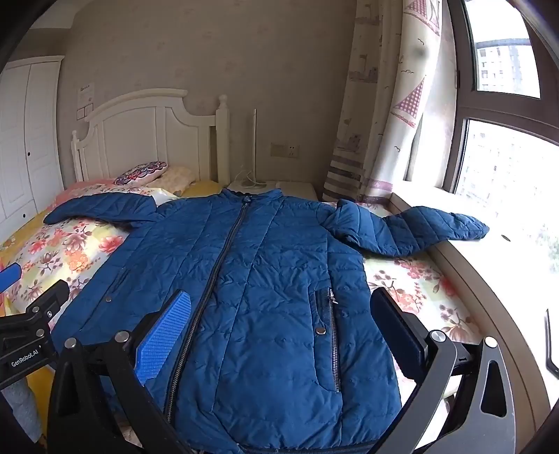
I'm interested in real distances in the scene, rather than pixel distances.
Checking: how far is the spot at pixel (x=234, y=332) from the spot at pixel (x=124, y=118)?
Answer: 167.3 cm.
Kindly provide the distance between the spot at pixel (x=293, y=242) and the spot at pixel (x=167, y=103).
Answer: 132.0 cm.
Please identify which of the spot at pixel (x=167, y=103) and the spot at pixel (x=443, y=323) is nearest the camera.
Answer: The spot at pixel (x=443, y=323).
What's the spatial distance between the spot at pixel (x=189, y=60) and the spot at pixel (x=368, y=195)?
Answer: 136.4 cm.
